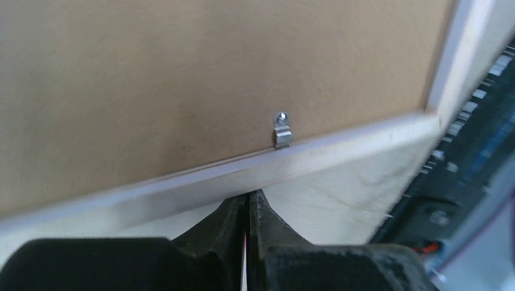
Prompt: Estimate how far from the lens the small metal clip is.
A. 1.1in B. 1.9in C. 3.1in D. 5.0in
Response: D

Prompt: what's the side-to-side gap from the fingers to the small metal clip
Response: right 0.7in

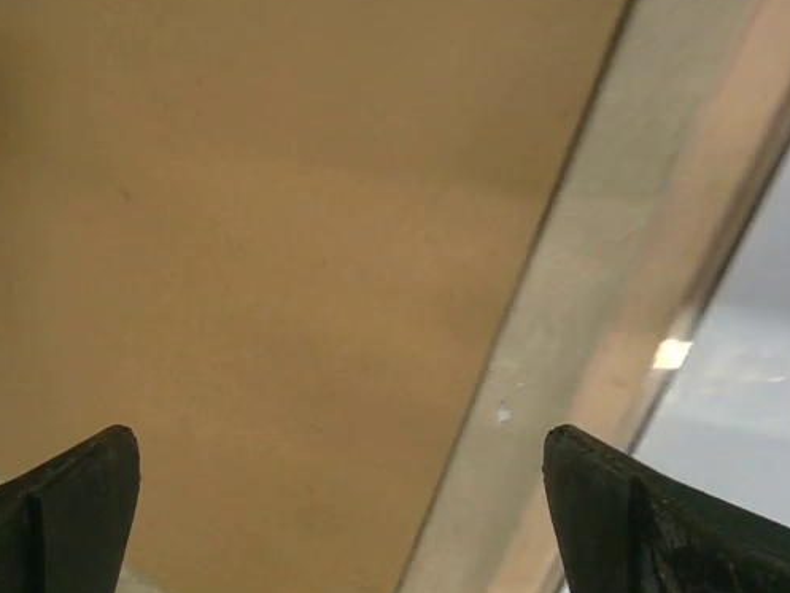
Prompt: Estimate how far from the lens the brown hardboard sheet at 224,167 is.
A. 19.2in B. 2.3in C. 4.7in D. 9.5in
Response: D

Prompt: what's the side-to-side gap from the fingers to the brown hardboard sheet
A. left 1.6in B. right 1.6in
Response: A

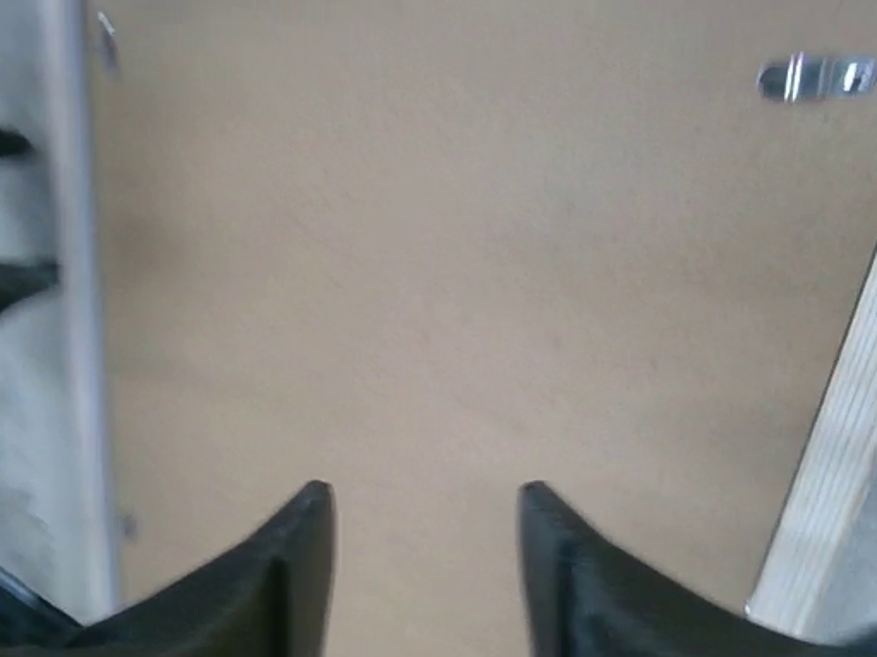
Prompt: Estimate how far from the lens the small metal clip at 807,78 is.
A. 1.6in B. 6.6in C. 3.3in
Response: B

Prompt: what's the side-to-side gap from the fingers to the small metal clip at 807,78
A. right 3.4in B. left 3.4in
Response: A

